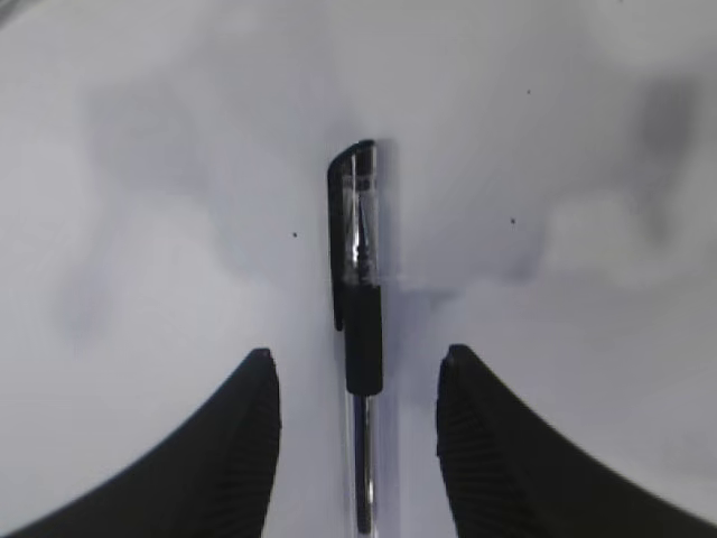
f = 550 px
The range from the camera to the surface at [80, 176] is 15 centimetres.
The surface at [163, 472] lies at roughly 7 centimetres from the camera.
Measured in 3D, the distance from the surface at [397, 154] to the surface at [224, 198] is 5 centimetres.
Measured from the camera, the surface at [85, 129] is 14 centimetres away.
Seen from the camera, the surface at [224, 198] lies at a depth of 15 centimetres.
